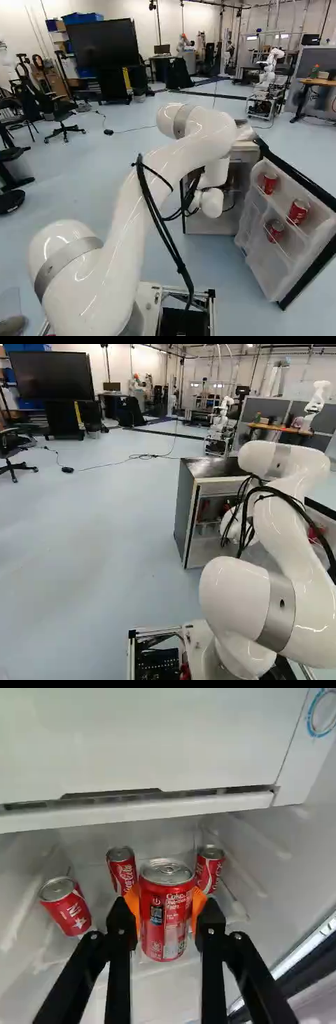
Between point (x=251, y=846) and the upright red can near (x=167, y=922), how far is it? Reply in plain English.
=> Straight-line distance, the upright red can near (x=167, y=922) to point (x=251, y=846): 224 millimeters.
Estimate the distance between the camera and the upright red can near (x=167, y=922). Answer in a sentence.
=> Looking through the camera, the upright red can near (x=167, y=922) is about 156 millimeters away.
Estimate the camera's range to point (x=245, y=877). Answer in a sentence.
=> The z-distance from the camera to point (x=245, y=877) is 327 millimeters.
How far into the scene is point (x=251, y=846), counting from the camera? Answer in a sentence.
=> The camera is separated from point (x=251, y=846) by 302 millimeters.
In this picture, how far from the camera is point (x=255, y=960)? Answer in a sentence.
=> Measured from the camera, point (x=255, y=960) is 102 millimeters away.
Which is closest to the camera between point (x=110, y=774) and point (x=126, y=999)? Answer in a sentence.
=> Of point (x=110, y=774) and point (x=126, y=999), the shallower in depth is point (x=126, y=999).
How far away from the viewer does point (x=162, y=773) sit? Answer in a sentence.
=> From the lens, point (x=162, y=773) is about 144 millimeters away.
